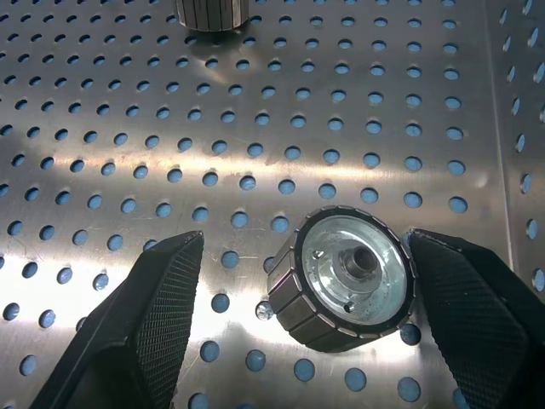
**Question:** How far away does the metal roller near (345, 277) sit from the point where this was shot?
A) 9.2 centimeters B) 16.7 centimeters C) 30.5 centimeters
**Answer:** A)

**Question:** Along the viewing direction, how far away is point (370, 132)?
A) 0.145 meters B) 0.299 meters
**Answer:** A)

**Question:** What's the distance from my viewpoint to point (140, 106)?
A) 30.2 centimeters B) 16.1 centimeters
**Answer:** B)

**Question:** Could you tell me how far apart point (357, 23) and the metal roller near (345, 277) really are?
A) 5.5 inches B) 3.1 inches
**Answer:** A)

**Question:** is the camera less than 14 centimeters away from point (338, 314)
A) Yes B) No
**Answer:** A)

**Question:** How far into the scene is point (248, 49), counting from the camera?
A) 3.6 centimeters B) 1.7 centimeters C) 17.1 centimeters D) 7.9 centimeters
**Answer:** C)

